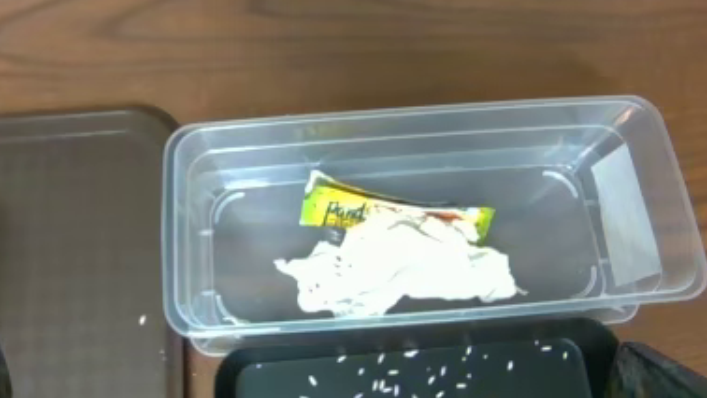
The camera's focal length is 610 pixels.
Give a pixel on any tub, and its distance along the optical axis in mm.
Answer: (642, 144), 414 mm
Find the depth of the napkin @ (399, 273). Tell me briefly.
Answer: Depth: 436 mm.
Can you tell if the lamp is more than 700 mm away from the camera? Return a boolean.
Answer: I can't tell, because I don't see any lamp.
